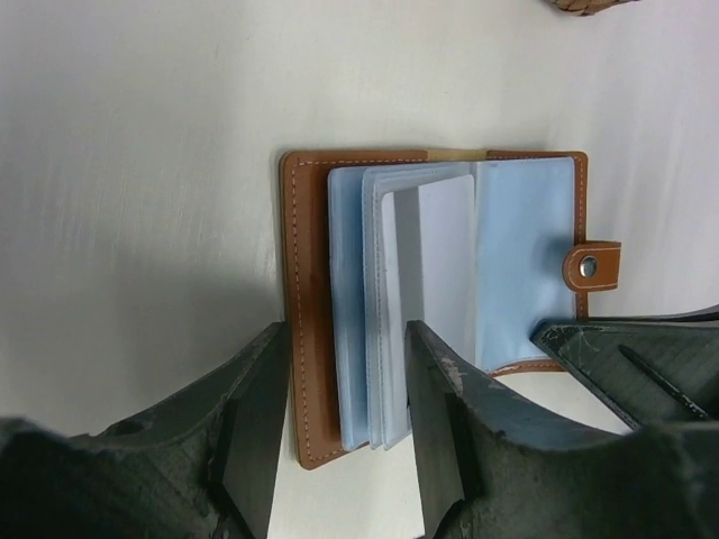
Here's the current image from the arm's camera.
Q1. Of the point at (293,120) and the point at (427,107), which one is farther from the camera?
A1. point at (427,107)

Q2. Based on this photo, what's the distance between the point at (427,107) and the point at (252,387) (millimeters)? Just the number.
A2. 126

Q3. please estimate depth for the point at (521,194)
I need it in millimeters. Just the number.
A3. 208

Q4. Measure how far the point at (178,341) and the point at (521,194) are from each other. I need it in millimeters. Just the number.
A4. 151

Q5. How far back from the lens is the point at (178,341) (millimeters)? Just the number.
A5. 129

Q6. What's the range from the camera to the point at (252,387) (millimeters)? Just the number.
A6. 94

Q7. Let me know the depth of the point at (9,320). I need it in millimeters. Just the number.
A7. 103

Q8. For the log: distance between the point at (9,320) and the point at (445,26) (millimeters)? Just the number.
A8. 164

